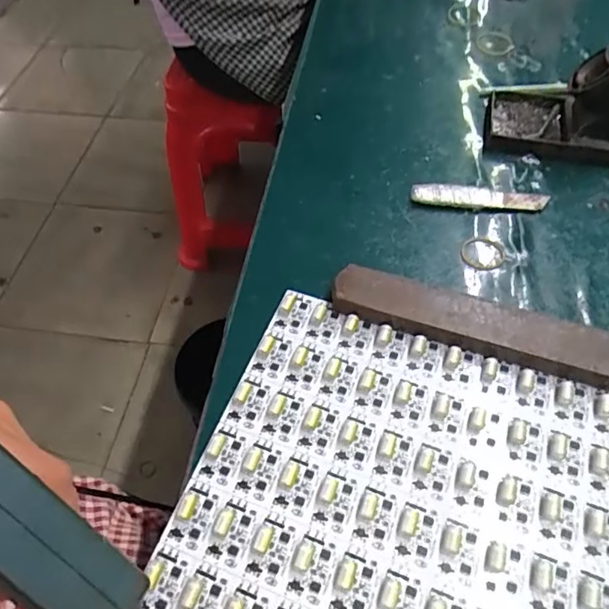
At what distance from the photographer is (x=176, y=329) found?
1165 millimetres

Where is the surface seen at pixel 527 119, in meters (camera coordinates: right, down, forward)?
(0.193, -0.160, 0.447)

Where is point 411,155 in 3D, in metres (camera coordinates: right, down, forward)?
(0.090, -0.124, 0.434)

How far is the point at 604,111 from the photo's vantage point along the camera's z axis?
0.402 m

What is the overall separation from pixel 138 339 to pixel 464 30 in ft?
3.072

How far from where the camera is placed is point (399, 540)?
0.267 m

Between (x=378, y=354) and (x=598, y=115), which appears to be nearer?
(x=378, y=354)

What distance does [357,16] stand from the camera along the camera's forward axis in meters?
0.510

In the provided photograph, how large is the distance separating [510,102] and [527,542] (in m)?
0.362

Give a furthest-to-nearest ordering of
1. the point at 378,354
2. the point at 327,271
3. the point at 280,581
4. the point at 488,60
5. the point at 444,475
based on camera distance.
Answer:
the point at 488,60 → the point at 327,271 → the point at 378,354 → the point at 444,475 → the point at 280,581

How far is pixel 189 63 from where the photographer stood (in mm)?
852

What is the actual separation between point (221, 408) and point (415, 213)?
0.208 metres

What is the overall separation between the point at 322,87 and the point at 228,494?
362 mm

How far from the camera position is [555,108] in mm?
452

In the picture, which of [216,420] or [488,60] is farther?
[488,60]

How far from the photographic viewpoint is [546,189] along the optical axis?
411mm

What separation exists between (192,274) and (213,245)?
0.104m

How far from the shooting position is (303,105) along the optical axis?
456 mm

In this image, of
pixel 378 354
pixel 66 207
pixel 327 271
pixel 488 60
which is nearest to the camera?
pixel 378 354

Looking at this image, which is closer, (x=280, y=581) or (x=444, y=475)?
(x=280, y=581)

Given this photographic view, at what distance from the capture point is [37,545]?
0.534 feet

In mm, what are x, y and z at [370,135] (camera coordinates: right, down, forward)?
(56, -144, 441)

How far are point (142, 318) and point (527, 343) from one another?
1.050 m
